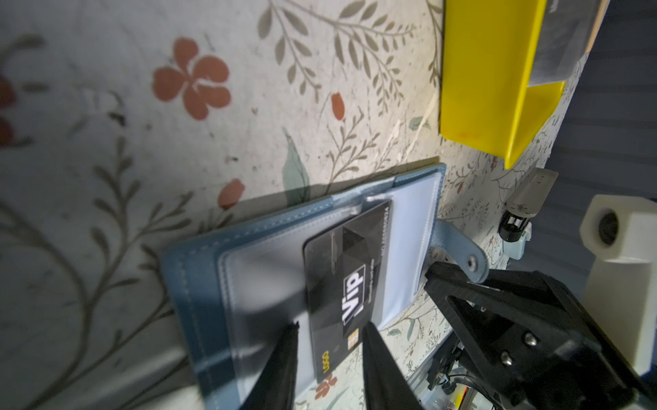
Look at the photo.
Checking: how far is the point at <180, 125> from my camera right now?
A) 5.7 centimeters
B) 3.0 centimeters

A

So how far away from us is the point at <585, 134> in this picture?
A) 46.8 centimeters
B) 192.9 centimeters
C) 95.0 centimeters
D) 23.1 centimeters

A

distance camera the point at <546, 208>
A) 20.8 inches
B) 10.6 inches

A

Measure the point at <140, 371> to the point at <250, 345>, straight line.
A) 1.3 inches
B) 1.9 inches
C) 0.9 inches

A

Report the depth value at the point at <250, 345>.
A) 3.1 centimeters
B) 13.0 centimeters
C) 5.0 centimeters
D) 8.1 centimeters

D

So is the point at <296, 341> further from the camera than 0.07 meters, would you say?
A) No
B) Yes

B

